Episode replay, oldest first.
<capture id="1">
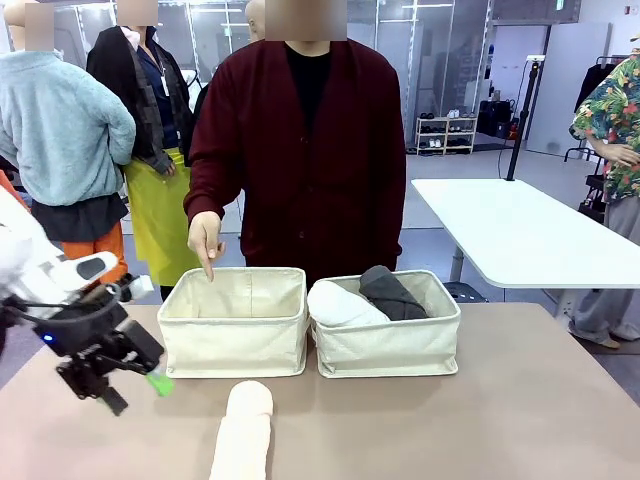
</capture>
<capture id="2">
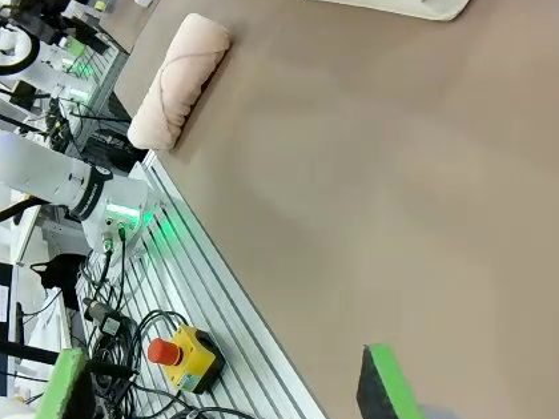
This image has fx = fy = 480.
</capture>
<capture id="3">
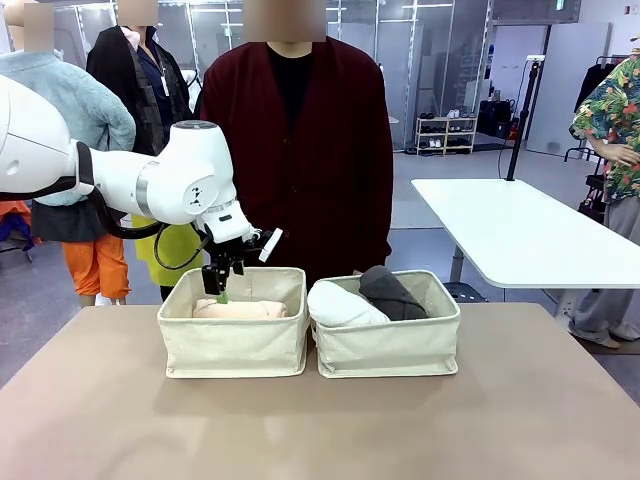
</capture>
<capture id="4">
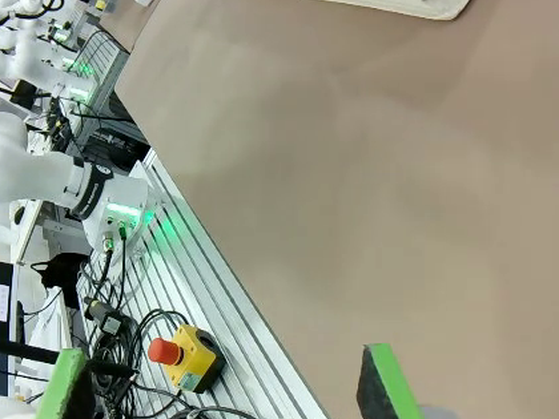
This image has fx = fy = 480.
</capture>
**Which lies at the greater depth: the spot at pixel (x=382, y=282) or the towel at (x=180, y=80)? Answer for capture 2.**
Of the pair the spot at pixel (x=382, y=282) and the towel at (x=180, y=80), the one farther out is the towel at (x=180, y=80).

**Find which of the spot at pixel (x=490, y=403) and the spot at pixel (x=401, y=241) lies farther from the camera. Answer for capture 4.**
As for the spot at pixel (x=490, y=403) and the spot at pixel (x=401, y=241), the farther away is the spot at pixel (x=401, y=241).

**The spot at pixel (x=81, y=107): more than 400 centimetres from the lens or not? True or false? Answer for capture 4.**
False.

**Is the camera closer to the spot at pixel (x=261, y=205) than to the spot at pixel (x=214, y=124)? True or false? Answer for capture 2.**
True.

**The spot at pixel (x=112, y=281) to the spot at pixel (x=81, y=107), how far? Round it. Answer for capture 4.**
Measured in 3D, the distance from the spot at pixel (x=112, y=281) to the spot at pixel (x=81, y=107) is 114 centimetres.

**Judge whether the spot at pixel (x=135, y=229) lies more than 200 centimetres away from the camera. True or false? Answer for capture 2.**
False.

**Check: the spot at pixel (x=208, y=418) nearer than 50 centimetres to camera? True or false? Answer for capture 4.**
False.

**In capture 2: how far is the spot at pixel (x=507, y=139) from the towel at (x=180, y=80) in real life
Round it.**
A string stretched from the towel at (x=180, y=80) to the spot at pixel (x=507, y=139) would measure 49 centimetres.

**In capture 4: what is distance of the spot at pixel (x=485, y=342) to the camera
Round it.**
Along the camera's viewing axis, the spot at pixel (x=485, y=342) is 29 centimetres out.

